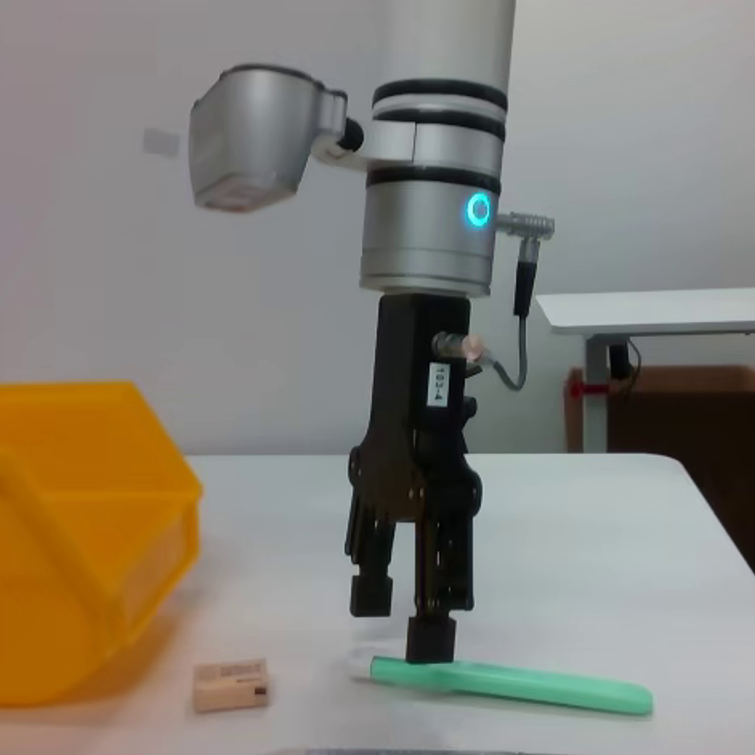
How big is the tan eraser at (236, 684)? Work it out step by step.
Real span ≈ 3.1 cm
Edge pixels: (194, 689), (268, 681)
Span in pixels = √((268 - 194)² + (689 - 681)²) = 74 px
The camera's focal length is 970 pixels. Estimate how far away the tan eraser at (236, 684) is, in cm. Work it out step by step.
Distance from the camera = focal length × real span / span in pixels = 970 × 3.1 / 74 = 40.6 cm
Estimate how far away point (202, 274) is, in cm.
82.4
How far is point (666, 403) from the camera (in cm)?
244.0
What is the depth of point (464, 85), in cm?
39.3
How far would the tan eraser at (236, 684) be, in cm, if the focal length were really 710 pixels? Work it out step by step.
Distance from the camera = focal length × real span / span in pixels = 710 × 3.1 / 74 = 29.7 cm
